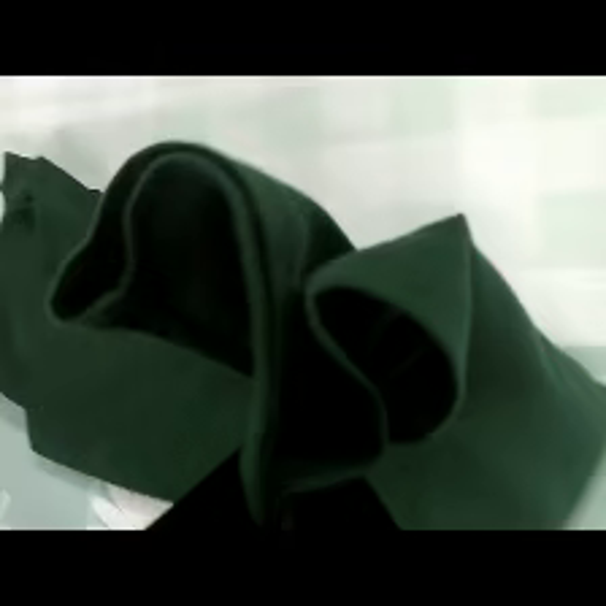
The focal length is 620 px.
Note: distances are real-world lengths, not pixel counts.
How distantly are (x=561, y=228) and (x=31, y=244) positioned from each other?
33.2 cm

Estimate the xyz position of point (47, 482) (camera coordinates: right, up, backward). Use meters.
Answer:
(-0.154, -0.104, -0.442)

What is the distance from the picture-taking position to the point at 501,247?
34.1 cm

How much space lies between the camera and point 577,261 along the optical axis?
1.075 ft

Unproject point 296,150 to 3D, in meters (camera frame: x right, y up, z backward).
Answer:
(0.021, 0.116, -0.387)

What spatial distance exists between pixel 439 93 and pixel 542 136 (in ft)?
0.205

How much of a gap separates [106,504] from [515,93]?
360 mm

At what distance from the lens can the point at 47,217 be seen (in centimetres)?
42.6

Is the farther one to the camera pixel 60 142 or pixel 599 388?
pixel 60 142

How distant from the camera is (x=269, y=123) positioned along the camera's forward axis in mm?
394

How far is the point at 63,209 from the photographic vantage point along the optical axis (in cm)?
42.8

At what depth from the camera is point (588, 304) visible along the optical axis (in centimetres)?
32.5

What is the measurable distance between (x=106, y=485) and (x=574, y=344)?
30.3 centimetres

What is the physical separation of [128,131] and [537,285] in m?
0.283

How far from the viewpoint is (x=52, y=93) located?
453 millimetres

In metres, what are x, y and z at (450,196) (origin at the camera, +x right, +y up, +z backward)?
(0.106, 0.080, -0.352)

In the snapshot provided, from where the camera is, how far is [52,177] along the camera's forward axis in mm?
437

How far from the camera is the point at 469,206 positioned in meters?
0.348

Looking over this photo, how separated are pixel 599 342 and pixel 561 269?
0.043m
